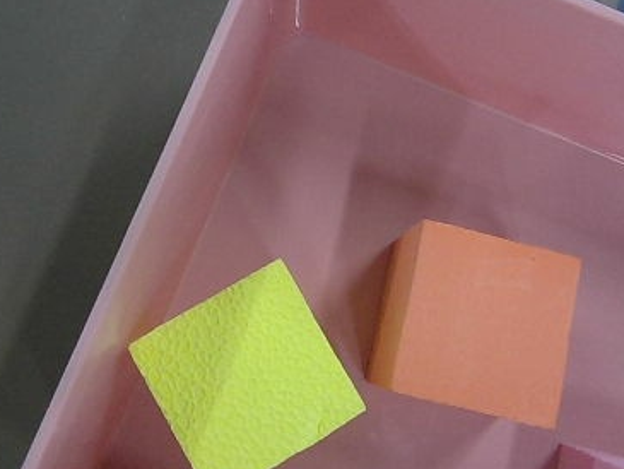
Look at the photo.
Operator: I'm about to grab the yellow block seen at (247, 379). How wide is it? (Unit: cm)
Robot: 6.1
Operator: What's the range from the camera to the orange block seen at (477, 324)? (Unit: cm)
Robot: 28.5
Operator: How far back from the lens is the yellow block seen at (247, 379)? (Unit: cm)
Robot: 27.4
